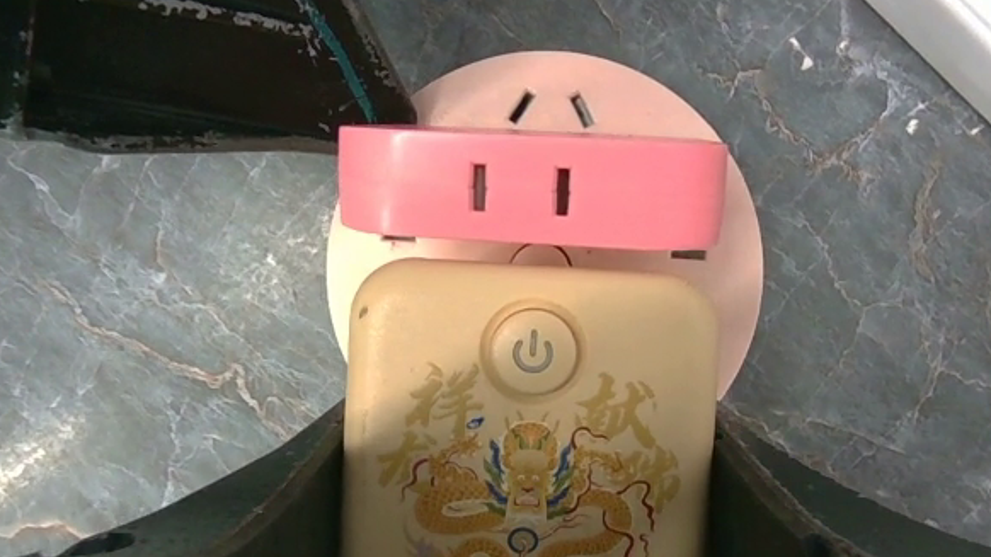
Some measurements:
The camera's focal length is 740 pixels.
Operator: Were the two exactly the same model, which would appear bigger in this gripper's view, the pink adapter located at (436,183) or the round pink socket?
Robot: The pink adapter
Operator: To crop the pink adapter out of the photo while keeping the round pink socket, which edge should you trim from: bottom or top?
Robot: Bottom
Operator: If the two objects were slid sideways until they lined up along the camera's line of sight, which would block the other from view, the round pink socket or the pink adapter?
Robot: The pink adapter
